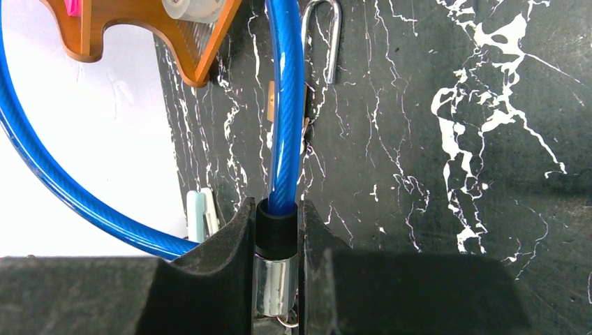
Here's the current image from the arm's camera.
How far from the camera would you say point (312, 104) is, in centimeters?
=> Approx. 31.7 centimeters
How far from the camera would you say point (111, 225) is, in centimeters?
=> Approx. 14.9 centimeters
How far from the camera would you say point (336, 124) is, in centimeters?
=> Approx. 29.7 centimeters
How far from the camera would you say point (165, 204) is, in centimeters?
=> Approx. 67.4 centimeters
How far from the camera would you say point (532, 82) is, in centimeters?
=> Approx. 17.8 centimeters
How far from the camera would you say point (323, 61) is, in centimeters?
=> Approx. 29.5 centimeters
